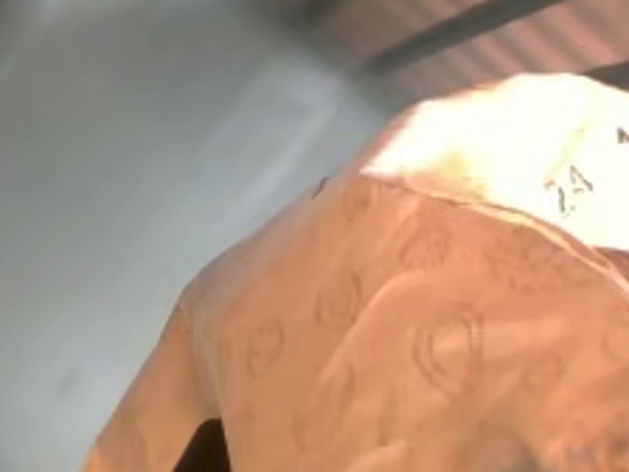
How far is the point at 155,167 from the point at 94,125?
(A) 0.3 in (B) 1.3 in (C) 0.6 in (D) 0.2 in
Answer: (B)
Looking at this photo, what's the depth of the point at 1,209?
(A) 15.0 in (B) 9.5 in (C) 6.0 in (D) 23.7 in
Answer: (A)
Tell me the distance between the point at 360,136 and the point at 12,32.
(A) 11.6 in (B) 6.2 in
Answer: (B)
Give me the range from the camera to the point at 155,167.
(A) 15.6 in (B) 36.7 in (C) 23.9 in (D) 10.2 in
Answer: (A)
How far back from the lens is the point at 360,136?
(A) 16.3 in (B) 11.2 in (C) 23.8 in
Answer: (A)
